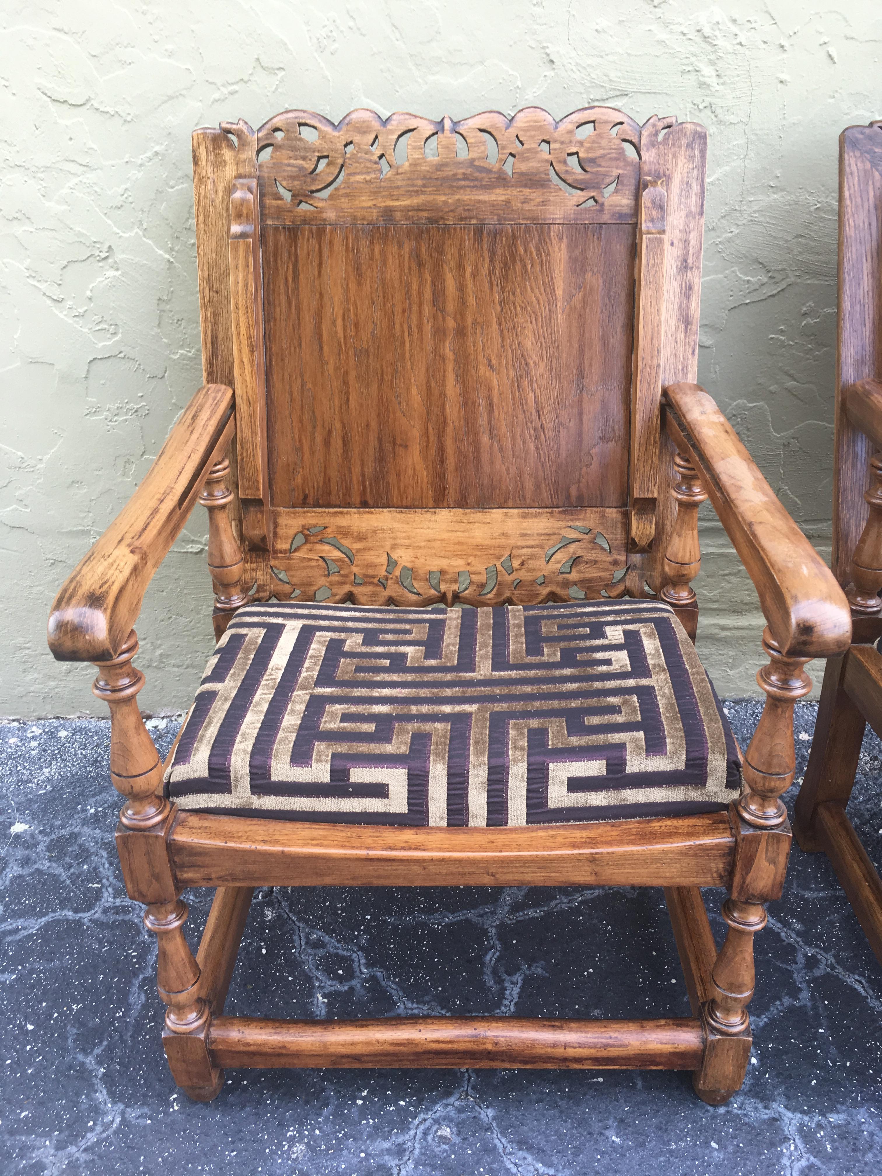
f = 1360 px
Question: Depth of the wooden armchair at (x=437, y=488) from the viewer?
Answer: 1.47 meters

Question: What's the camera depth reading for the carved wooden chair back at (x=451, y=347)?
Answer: 1.44 meters

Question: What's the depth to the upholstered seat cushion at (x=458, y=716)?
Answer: 1.23 meters

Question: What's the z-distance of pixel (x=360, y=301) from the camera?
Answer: 1.42 meters

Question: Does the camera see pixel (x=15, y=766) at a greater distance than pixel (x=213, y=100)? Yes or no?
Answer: yes

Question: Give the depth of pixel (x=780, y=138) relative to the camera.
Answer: 1.56 meters

